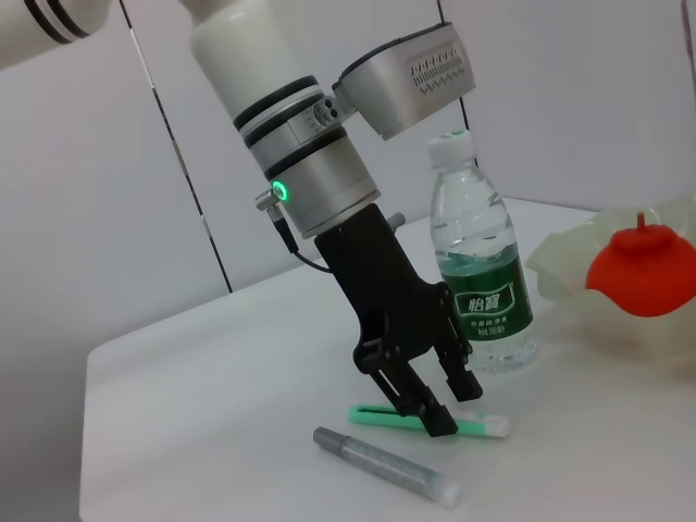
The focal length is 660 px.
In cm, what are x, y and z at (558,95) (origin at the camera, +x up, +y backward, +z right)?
(19.8, -78.2, 24.0)

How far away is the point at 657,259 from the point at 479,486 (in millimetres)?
210

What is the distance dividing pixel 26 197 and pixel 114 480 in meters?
0.43

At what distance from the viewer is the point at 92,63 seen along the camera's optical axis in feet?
2.62

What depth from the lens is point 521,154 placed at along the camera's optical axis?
0.89 m

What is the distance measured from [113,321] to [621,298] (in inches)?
25.04

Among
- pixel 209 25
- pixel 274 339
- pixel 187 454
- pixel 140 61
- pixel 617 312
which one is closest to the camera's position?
pixel 209 25

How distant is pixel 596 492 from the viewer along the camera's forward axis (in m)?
0.35

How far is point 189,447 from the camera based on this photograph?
0.52 meters

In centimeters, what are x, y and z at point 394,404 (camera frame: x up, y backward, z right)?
(-8.8, -40.9, 2.4)

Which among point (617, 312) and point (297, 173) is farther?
point (617, 312)

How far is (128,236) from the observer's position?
0.85 metres

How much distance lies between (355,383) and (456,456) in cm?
14.8

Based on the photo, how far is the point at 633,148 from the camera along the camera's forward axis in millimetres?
704

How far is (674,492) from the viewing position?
0.34 m

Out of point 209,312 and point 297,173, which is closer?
point 297,173

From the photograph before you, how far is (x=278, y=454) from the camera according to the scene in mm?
477

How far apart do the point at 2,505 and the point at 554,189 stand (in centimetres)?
81.8

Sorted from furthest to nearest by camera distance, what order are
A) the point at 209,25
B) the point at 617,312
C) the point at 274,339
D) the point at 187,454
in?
the point at 274,339
the point at 187,454
the point at 617,312
the point at 209,25

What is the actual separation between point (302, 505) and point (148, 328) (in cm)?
49.9

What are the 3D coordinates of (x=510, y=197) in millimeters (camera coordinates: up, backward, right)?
(94, -955, 225)

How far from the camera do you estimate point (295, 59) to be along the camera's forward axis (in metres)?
0.37

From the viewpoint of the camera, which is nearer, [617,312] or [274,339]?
[617,312]
